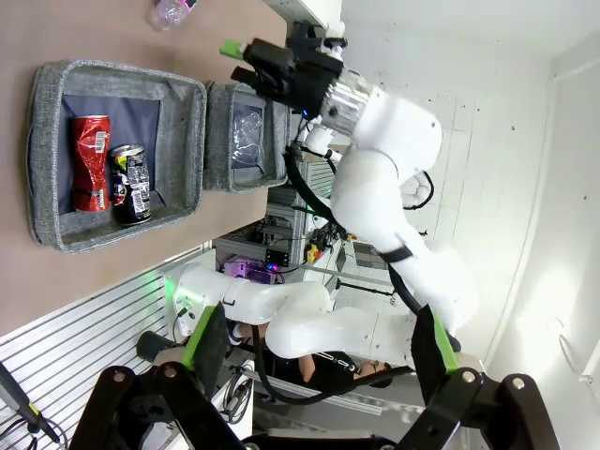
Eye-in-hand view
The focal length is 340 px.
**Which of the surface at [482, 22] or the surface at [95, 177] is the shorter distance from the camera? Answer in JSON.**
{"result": "surface at [95, 177]"}

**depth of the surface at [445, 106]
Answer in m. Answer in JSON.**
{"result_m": 3.126}

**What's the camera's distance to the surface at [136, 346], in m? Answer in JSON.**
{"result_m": 0.752}

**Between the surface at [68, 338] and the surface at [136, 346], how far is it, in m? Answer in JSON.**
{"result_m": 0.229}

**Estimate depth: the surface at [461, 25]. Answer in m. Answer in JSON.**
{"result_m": 2.622}

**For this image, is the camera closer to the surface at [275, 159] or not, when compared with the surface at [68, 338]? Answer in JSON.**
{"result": false}

